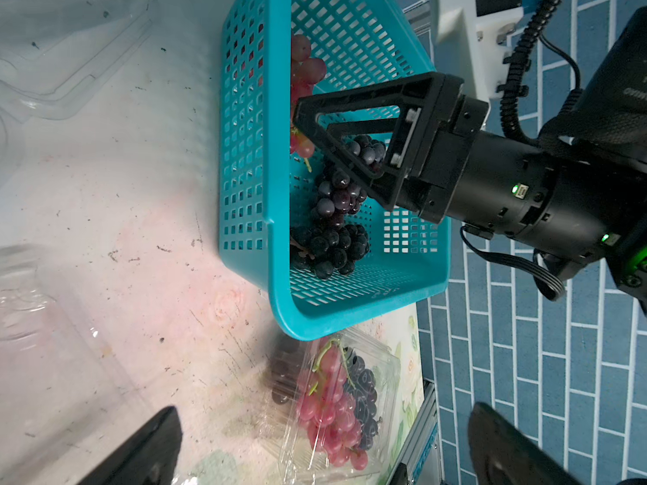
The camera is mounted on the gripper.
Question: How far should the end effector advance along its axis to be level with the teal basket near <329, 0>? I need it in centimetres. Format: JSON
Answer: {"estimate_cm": 24.2}

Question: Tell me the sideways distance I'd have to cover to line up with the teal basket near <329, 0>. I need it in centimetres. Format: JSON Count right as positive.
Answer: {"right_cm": 0.4}

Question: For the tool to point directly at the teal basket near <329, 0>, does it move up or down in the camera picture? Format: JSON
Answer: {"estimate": "up"}

